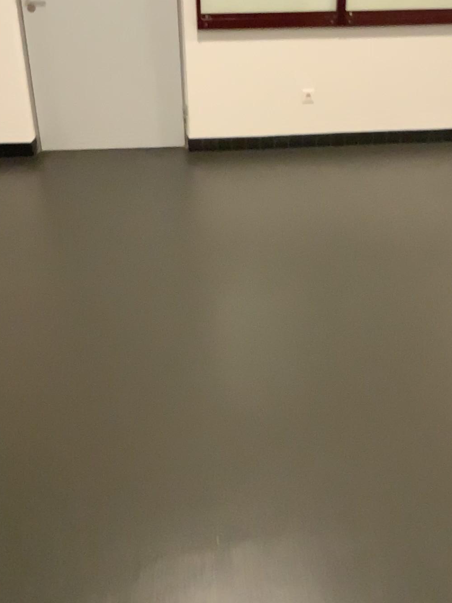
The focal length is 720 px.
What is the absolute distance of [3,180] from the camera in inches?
171

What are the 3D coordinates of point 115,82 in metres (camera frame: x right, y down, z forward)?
(-0.74, -1.45, 4.75)

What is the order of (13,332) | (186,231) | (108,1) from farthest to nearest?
1. (108,1)
2. (186,231)
3. (13,332)

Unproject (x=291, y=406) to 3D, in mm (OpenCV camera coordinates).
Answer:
(206, 332, 2312)

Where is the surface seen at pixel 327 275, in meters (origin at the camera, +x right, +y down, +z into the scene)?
(0.44, -0.11, 3.10)

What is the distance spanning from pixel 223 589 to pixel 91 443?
66 cm

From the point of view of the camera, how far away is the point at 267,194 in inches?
157

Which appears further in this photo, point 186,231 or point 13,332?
point 186,231

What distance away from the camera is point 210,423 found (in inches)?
88.7

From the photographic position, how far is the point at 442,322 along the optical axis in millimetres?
2734

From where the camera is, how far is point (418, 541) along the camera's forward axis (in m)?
1.81

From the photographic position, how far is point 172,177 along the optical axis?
169 inches

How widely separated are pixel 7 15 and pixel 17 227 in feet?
5.24

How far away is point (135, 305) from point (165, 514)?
3.74 feet

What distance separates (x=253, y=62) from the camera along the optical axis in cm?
465

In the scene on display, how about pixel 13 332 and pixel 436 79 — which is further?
pixel 436 79

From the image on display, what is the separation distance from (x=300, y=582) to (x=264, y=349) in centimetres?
101

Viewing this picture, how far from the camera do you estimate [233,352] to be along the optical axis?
2594 millimetres

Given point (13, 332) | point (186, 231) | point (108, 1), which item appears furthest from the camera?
point (108, 1)

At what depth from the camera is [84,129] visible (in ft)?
16.0

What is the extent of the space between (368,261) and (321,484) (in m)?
1.43

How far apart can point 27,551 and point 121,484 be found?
302 millimetres
